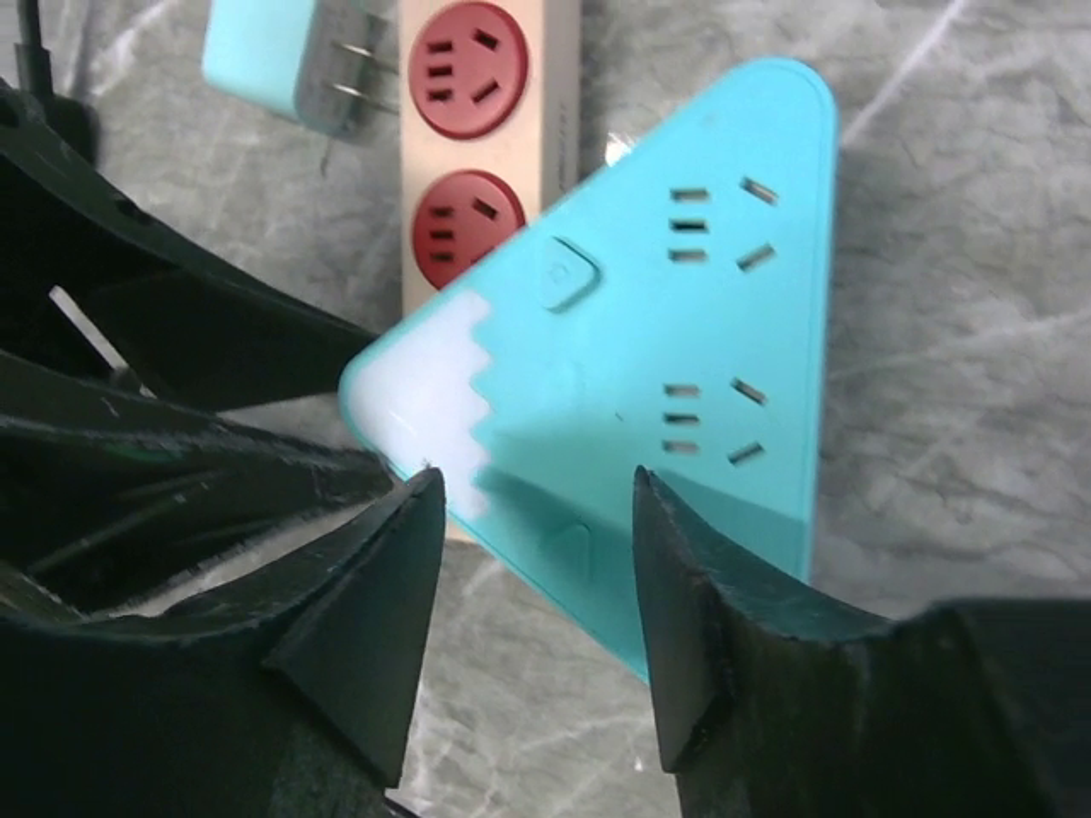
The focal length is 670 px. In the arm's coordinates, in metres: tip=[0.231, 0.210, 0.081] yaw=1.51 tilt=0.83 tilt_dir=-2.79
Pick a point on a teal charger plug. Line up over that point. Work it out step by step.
Teal charger plug: at (297, 58)
Where the gripper would land: (550, 480)
Offset right in the picture ≈ -0.102 m
Offset up in the picture ≈ 0.119 m
Picture right, in the arm's axes = (cos(yaw), sin(yaw)) = (cos(1.51), sin(1.51)) = (0.061, 0.998)
Picture up, in the arm's axes = (-sin(yaw), cos(yaw)) = (-0.998, 0.061)
Move = offset right × picture right + offset up × picture up = -0.102 × (0.061, 0.998) + 0.119 × (-0.998, 0.061) = (-0.125, -0.095) m
Goal = tip + move = (0.231, 0.210) + (-0.125, -0.095) = (0.106, 0.115) m
Distance to move = √((-0.125)² + (-0.095)²) = 0.157 m
Lined up before moving (within 0.02 m)? 0.157 ≥ 0.02, so no
